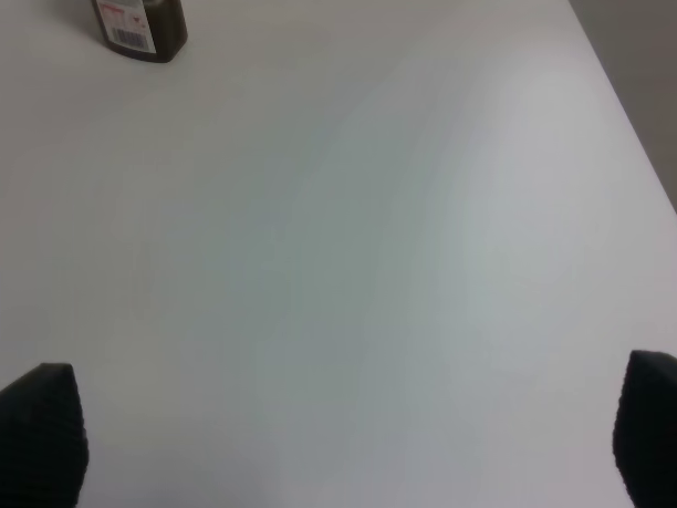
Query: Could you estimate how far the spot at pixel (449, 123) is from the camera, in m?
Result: 0.465
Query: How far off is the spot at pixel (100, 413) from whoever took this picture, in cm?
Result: 32.3
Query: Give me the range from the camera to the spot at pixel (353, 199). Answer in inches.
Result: 16.4
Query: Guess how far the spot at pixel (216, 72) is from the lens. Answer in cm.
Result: 48.7
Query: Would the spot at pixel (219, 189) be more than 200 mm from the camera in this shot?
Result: Yes
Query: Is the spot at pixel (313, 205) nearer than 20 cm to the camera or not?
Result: No
